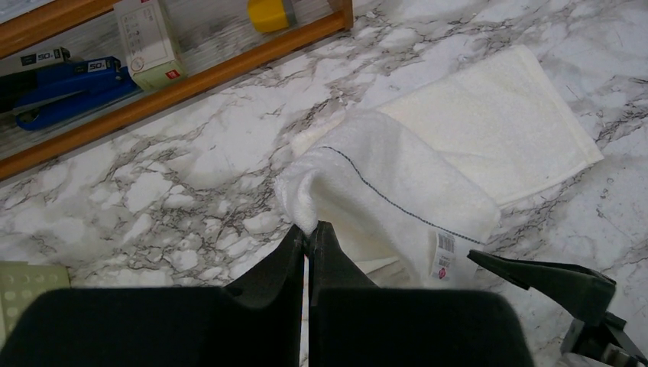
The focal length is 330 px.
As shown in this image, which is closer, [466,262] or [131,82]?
[466,262]

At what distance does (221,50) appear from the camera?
1.327 ft

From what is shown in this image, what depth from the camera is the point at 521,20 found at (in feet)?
1.239

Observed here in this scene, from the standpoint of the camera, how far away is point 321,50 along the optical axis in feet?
1.308

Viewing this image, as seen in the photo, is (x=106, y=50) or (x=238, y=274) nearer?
(x=238, y=274)

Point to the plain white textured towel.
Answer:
[489,130]

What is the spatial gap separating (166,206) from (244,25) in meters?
0.242

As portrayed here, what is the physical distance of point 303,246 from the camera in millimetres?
117

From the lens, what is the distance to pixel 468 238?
31.2 centimetres

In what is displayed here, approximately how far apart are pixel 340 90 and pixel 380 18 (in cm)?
10.6

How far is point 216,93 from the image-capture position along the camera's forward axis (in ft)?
1.319

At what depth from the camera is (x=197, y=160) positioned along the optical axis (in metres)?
0.385

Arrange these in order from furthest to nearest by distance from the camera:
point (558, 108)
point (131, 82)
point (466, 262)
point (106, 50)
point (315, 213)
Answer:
point (106, 50) > point (131, 82) > point (558, 108) > point (466, 262) > point (315, 213)

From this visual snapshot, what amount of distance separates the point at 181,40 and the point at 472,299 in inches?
18.44

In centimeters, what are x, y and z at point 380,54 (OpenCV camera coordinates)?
(6.2, -15.6, 38.8)

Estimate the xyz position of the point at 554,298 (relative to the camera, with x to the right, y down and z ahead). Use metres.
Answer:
(0.128, 0.063, 0.185)

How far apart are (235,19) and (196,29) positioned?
0.170 feet

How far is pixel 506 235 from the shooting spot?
32.8cm
